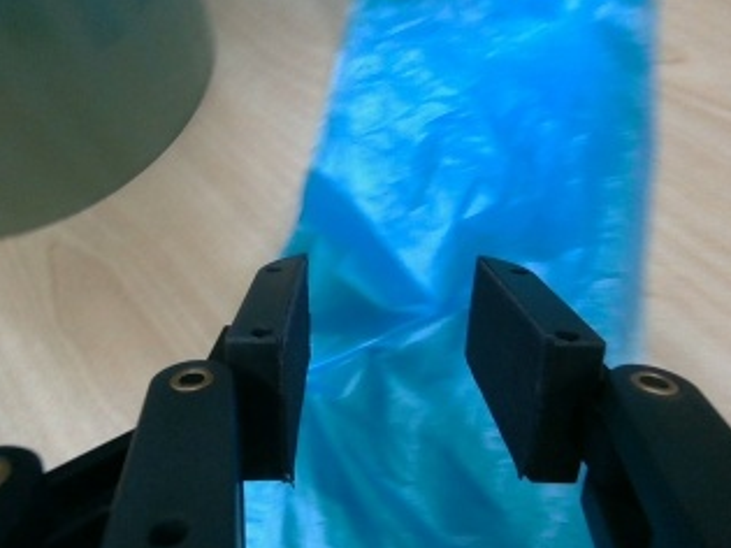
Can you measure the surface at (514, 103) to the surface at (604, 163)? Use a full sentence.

The Euclidean distance from the surface at (514, 103) to the surface at (604, 163) measures 39mm.

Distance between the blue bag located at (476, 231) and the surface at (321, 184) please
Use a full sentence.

The blue bag located at (476, 231) and the surface at (321, 184) sit about 56mm from each other.

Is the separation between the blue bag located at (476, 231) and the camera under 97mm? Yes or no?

no

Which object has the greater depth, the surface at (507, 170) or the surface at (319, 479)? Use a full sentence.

Ranking the surface at (507, 170) and the surface at (319, 479) by depth, the farther comes out as the surface at (507, 170).

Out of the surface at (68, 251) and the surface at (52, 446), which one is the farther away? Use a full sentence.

In this photo, of the surface at (68, 251) and the surface at (52, 446), the more distant one is the surface at (68, 251).

